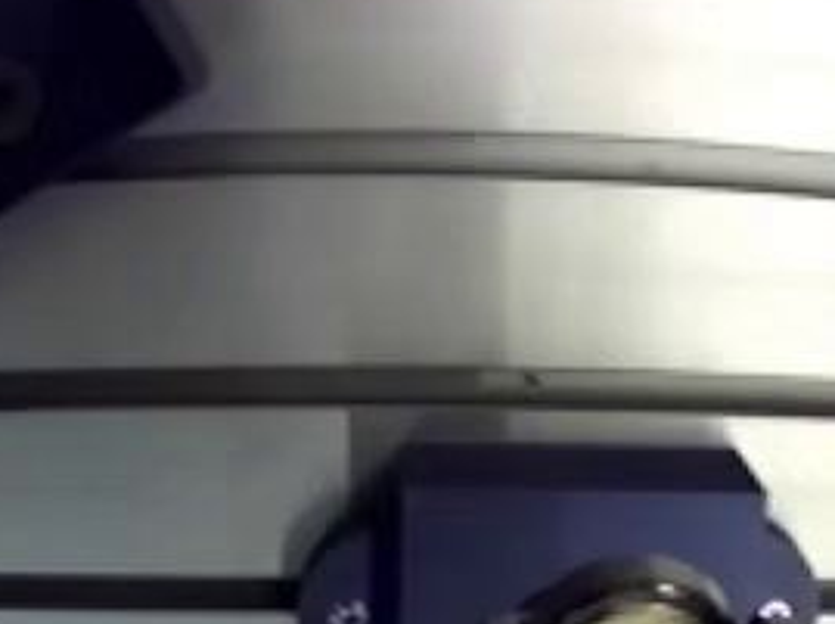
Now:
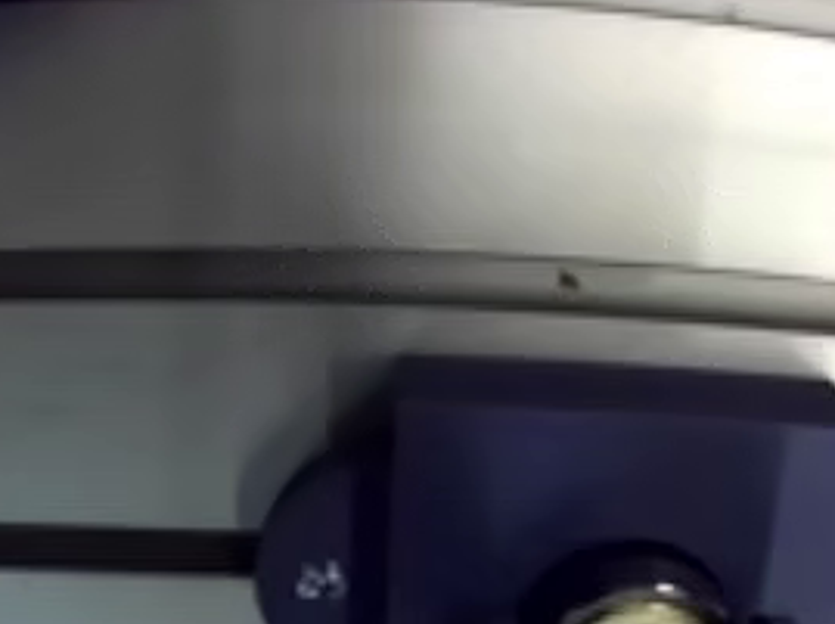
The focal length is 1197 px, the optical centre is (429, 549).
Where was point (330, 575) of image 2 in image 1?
[355, 610]
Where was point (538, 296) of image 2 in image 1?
[507, 393]
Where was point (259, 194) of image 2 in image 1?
[293, 325]
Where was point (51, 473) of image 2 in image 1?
[135, 536]
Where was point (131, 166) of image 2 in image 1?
[195, 305]
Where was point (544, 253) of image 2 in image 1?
[512, 363]
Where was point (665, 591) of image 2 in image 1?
moved
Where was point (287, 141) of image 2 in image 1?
[314, 285]
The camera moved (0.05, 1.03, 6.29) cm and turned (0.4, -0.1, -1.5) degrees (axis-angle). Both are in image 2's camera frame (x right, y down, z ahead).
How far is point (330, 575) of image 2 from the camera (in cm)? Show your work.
Same point in image 1: (355, 610)
Lens distortion: small
Without the rotation = (355, 610) rotated by (-0.4, 0.1, 1.5) degrees = (355, 616)
Disparity in y = 616 - 575 = 41 px
Pixels from centre = 616 - 549 = 67 px
Depth = (focal length * move down - pixels from centre * move ahead) / disparity = (1197 * 1.03 - 67 * 6.29) / 41 = (1232.91 - 421.43) / 41 = 811.48 / 41 = 19.8 cm
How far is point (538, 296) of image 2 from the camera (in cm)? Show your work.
Same point in image 1: (507, 393)
Lens distortion: small
Without the rotation = (507, 393) rotated by (-0.4, 0.1, 1.5) degrees = (513, 404)
Disparity in y = 404 - 296 = 108 px
Pixels from centre = 404 - 549 = -145 px
Depth = (focal length * move down - pixels from centre * move ahead) / disparity = (1197 * 1.03 - (-145) * 6.29) / 108 = (1232.91 - (-912.05)) / 108 = 2144.96 / 108 = 19.9 cm
